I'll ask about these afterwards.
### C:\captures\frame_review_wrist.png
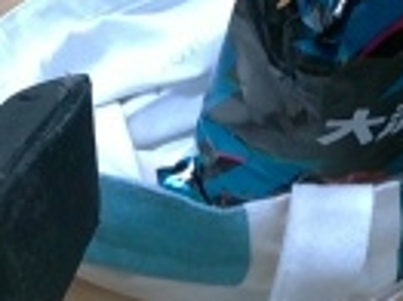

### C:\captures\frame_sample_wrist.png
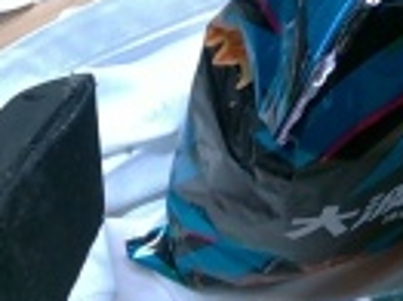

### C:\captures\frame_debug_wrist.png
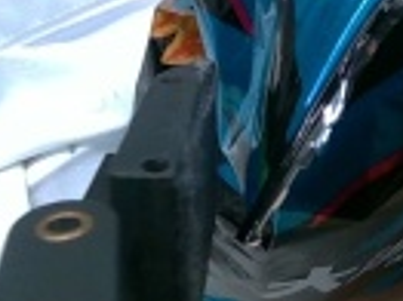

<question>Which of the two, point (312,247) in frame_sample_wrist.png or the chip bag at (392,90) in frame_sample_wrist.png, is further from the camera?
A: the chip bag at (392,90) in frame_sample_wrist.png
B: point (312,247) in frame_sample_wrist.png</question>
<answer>B</answer>
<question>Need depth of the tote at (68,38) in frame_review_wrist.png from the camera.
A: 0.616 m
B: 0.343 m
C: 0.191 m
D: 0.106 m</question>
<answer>B</answer>
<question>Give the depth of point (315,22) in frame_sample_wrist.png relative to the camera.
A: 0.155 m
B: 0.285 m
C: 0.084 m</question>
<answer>A</answer>
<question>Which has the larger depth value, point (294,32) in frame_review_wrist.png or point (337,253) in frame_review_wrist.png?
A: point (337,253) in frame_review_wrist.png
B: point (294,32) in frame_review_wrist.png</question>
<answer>B</answer>
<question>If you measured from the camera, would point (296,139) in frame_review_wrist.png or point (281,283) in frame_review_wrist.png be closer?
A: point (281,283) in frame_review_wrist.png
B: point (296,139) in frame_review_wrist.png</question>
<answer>A</answer>
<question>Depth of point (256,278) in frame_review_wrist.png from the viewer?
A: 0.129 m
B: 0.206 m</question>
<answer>B</answer>
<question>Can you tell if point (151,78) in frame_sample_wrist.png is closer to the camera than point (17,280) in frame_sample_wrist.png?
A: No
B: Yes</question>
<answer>A</answer>
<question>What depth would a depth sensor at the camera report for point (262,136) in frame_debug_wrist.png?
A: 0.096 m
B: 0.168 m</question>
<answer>A</answer>
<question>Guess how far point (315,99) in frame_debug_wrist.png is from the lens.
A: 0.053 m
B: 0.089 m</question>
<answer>B</answer>
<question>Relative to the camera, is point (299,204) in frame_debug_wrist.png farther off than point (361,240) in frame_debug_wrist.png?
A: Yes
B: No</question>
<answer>B</answer>
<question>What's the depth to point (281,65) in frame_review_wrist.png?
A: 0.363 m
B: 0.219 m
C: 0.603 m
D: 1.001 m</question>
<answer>B</answer>
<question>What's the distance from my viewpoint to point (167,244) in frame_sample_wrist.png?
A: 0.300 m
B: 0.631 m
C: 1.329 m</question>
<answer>A</answer>
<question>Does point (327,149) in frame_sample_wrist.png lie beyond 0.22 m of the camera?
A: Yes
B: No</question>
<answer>B</answer>
